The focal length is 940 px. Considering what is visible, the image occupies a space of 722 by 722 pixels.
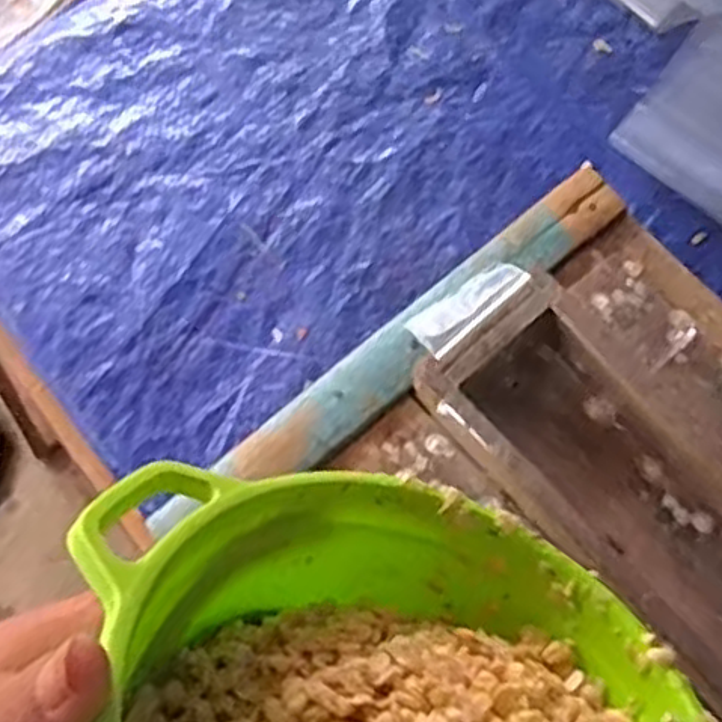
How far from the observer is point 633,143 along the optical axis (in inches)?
23.83

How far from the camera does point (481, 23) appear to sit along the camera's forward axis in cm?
66.1

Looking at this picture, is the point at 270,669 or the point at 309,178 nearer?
the point at 270,669

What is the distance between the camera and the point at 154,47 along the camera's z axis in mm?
672

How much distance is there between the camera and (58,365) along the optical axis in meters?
0.586

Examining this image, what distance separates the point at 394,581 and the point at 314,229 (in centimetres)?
29.2

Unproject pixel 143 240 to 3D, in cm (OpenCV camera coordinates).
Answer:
(-13.6, -7.7, 61.9)

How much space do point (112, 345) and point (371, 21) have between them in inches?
11.40

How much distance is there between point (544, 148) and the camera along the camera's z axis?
62.3cm

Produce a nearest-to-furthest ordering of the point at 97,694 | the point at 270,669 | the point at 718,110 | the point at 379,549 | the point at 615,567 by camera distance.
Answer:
the point at 97,694
the point at 270,669
the point at 379,549
the point at 615,567
the point at 718,110

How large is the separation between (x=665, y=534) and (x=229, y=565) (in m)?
0.237

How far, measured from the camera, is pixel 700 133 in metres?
0.617

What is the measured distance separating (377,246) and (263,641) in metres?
0.319

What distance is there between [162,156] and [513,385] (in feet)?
0.988

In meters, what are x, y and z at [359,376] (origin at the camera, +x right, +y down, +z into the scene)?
(0.000, 0.008, 0.501)

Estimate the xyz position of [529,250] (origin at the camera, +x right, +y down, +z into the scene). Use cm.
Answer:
(9.5, -6.2, 51.8)

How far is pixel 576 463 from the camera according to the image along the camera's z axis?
1.554ft

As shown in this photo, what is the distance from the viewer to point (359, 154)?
0.633 metres

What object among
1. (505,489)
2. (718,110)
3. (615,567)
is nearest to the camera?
(615,567)

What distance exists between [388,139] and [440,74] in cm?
6.3

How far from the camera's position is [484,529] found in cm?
37.1

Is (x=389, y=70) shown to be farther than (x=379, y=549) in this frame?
Yes
